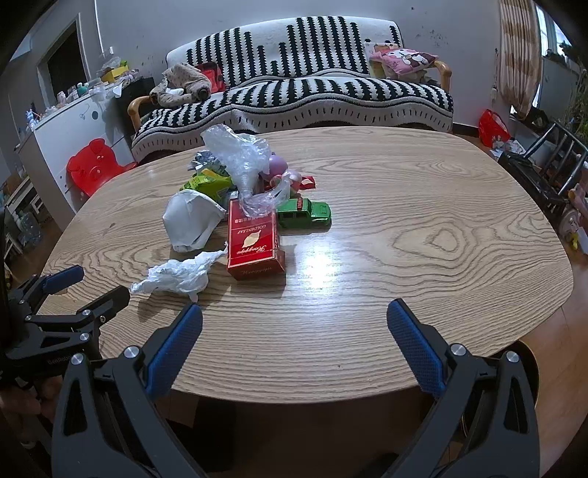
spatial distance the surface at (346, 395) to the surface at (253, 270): 5.7 inches
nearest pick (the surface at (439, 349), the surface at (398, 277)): the surface at (439, 349)
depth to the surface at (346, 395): 5.6 inches
